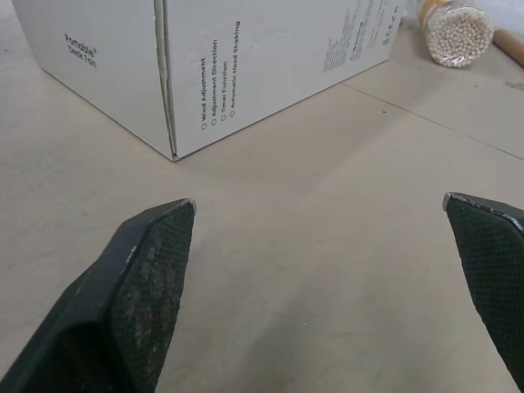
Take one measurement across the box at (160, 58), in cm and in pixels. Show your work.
Physical size ~ 26.9 cm
Opposite edges: (36, 58), (386, 58)
Size in the image = 386 - 36 = 350 px
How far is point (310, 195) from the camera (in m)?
0.171
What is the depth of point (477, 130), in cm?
24.0
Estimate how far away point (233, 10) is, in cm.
15.8
